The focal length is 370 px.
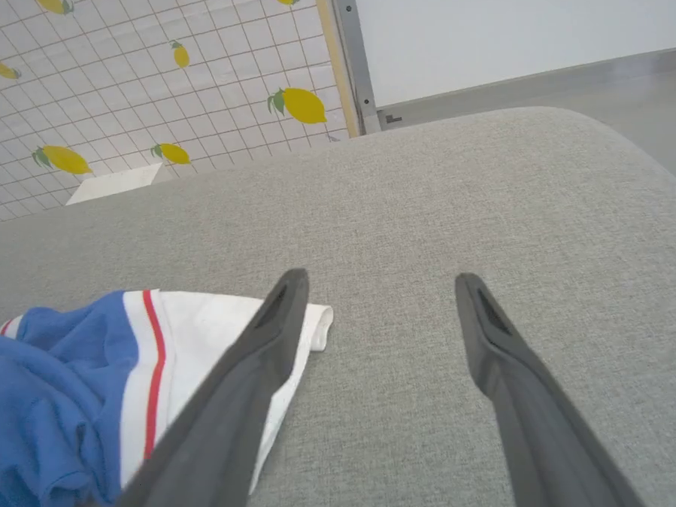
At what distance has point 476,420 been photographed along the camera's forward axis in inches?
6.83

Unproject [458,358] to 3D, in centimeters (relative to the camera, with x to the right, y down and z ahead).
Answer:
(6.5, 5.6, 19.4)

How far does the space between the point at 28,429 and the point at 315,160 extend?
0.29 meters

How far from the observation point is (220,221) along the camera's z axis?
32.0 centimetres

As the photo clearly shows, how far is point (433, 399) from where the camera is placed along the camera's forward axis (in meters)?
0.18

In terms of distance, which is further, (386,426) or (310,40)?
(310,40)

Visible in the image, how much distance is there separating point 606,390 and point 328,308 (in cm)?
15.1

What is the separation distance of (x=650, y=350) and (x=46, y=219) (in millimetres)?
521

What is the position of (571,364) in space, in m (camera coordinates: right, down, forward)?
(0.121, 0.057, 0.182)

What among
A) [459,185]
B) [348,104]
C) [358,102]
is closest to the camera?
[459,185]

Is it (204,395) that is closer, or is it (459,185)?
(204,395)

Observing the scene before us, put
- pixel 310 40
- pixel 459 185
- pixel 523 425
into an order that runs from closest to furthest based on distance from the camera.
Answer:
pixel 523 425 < pixel 459 185 < pixel 310 40

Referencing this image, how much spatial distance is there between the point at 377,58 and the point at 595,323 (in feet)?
2.95

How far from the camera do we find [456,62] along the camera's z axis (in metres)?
0.93

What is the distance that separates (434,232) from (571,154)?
0.494ft

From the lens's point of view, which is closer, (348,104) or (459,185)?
(459,185)

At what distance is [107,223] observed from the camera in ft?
1.18

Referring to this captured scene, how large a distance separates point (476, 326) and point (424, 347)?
122 mm

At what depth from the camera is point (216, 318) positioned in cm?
23.1

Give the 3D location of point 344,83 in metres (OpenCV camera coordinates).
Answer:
(0.015, -0.362, 0.782)

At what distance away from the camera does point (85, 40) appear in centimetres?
72.0

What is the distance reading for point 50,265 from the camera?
13.04 inches

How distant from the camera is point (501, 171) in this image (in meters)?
0.29
